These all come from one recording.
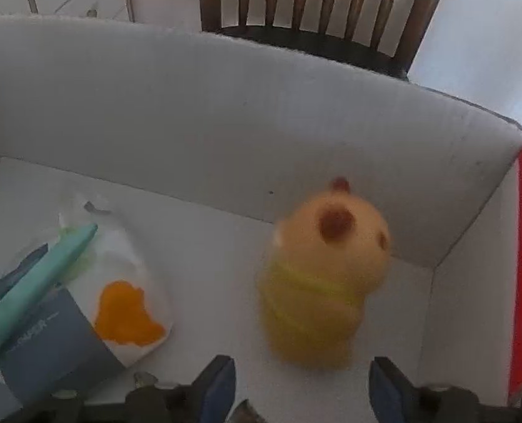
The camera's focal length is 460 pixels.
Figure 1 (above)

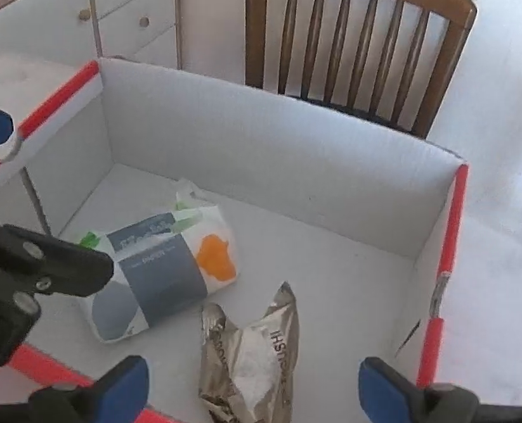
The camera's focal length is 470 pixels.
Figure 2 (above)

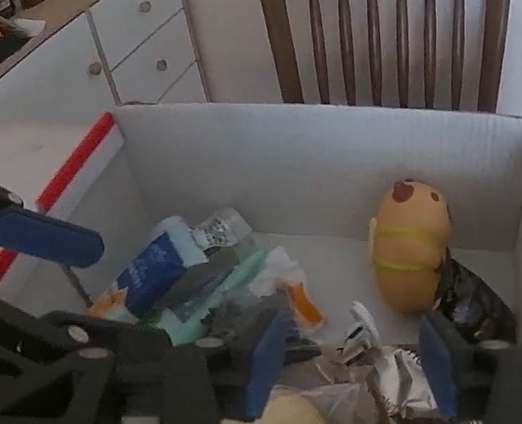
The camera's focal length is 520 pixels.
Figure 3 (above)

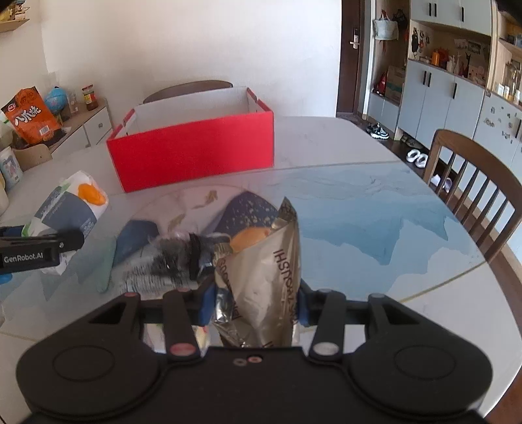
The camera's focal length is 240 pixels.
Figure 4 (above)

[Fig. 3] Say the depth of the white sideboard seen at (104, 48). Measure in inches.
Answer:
35.2in.
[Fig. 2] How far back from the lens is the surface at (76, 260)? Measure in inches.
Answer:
5.8in.
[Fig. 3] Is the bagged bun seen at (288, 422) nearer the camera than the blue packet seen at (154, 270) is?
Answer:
Yes.
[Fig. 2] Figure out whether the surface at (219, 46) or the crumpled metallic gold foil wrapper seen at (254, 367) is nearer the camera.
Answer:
The crumpled metallic gold foil wrapper seen at (254, 367).
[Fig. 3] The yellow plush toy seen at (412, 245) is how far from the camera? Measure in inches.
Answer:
11.1in.
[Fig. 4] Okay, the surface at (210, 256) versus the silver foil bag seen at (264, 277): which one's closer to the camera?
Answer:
The silver foil bag seen at (264, 277).
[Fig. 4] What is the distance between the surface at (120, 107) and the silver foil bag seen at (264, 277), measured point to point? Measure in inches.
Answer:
53.6in.
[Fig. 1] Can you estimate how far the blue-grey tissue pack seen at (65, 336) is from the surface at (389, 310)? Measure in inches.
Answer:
6.0in.
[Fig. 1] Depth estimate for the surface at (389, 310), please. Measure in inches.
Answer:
8.8in.
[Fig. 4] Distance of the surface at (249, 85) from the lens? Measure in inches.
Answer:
44.3in.
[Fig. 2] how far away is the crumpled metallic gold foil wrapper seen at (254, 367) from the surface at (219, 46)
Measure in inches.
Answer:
41.9in.
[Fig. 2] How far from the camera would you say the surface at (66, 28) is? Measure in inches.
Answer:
31.1in.
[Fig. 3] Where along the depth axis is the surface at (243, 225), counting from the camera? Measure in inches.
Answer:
13.2in.
